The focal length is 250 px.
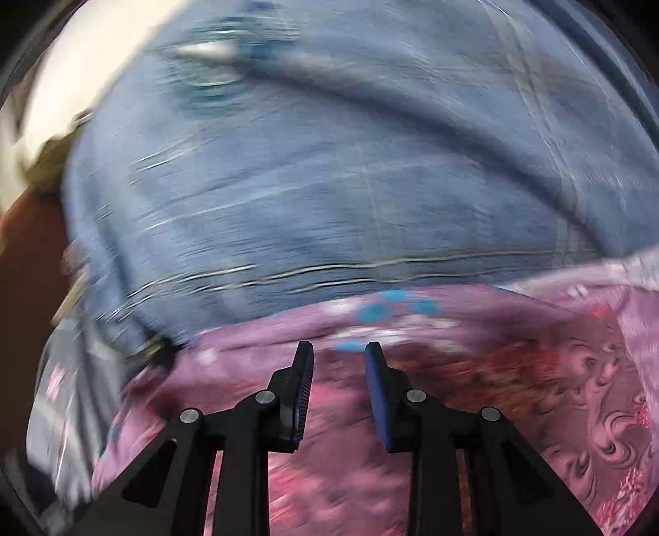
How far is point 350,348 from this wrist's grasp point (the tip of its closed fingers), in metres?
0.063

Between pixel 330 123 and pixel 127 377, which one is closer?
pixel 330 123

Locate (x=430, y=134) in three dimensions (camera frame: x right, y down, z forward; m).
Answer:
(0.071, -0.109, 0.156)

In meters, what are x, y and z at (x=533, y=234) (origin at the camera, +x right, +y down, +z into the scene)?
(0.170, -0.040, 0.165)

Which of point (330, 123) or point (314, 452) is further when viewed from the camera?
point (330, 123)

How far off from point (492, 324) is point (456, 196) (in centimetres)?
10.0

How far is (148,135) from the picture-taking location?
0.693 ft

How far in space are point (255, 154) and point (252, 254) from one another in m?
0.098

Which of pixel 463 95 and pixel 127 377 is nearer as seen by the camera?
pixel 463 95

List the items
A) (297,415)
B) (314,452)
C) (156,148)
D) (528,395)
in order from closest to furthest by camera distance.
(297,415), (528,395), (314,452), (156,148)

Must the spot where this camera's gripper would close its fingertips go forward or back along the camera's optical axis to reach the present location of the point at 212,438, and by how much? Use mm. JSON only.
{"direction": "back", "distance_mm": 67}

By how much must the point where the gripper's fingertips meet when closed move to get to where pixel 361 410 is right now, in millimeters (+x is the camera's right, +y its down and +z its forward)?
(17, 49, 23)

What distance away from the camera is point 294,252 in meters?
0.233

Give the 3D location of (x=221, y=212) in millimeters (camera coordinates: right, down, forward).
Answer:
(-115, -69, 235)

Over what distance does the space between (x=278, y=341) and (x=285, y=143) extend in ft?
0.568

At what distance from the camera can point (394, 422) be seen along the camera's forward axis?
7.0 centimetres

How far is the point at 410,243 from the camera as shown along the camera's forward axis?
0.202 metres

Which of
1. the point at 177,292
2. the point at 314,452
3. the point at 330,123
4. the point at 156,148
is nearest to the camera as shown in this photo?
the point at 314,452

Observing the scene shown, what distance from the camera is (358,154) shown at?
0.181m

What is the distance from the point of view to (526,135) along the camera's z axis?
0.417 ft

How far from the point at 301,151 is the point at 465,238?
0.154m

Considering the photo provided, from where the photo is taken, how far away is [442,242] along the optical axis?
0.636 feet

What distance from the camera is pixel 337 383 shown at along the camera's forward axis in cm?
17.2

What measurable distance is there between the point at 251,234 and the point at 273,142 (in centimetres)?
9.1

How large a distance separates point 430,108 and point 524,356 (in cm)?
18.5

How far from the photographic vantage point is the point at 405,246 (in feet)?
0.669

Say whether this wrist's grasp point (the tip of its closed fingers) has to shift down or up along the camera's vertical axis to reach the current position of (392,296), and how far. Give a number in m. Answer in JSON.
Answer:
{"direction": "up", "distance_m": 0.025}
